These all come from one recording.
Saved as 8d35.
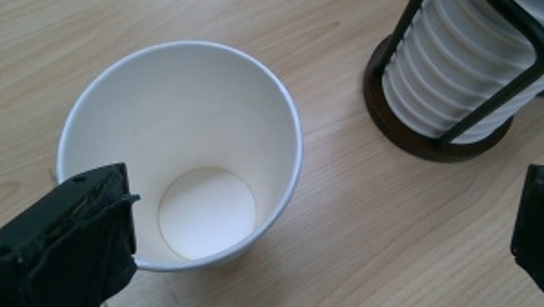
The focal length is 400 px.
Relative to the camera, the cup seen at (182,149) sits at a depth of 227 mm.
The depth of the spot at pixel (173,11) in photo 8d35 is 305 mm.
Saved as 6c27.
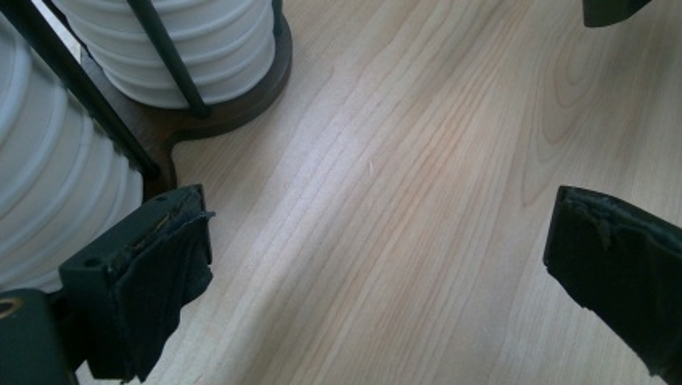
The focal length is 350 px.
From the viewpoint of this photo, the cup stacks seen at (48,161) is 97 mm away.
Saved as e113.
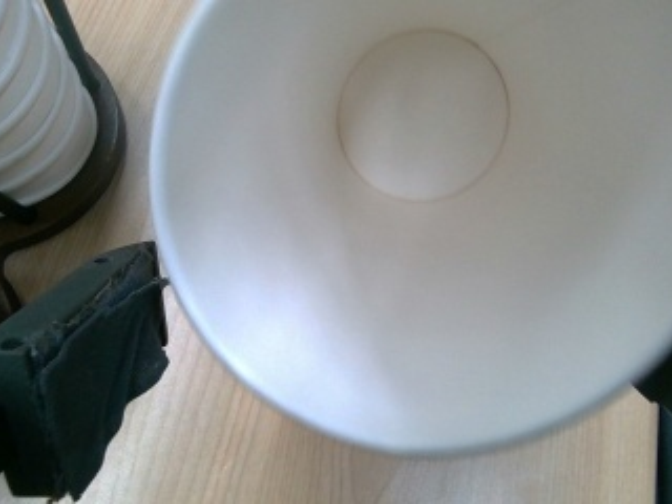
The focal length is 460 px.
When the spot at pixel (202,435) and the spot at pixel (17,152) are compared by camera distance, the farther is the spot at pixel (202,435).
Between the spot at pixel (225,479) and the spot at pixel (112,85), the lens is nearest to the spot at pixel (225,479).
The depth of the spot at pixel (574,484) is 197 mm.
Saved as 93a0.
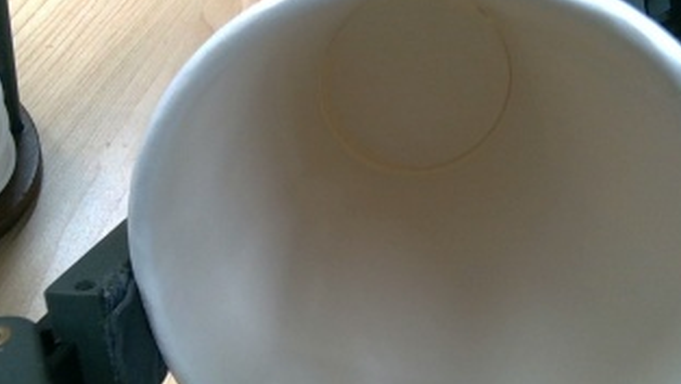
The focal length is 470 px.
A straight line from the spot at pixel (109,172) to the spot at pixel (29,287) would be 65 mm long.
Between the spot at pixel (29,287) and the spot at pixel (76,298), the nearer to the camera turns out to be the spot at pixel (76,298).
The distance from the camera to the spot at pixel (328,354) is 87 mm.
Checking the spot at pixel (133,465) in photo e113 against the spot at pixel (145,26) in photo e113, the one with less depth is the spot at pixel (133,465) in photo e113.
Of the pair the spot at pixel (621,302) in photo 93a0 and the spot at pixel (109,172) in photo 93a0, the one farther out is the spot at pixel (109,172) in photo 93a0.
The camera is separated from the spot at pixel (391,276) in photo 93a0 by 101 mm.
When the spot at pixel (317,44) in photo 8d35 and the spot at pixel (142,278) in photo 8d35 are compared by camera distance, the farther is the spot at pixel (317,44) in photo 8d35.
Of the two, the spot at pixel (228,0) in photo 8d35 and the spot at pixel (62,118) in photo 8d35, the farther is the spot at pixel (228,0) in photo 8d35.
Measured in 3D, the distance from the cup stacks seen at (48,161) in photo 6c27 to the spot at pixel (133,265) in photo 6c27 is 60 mm.
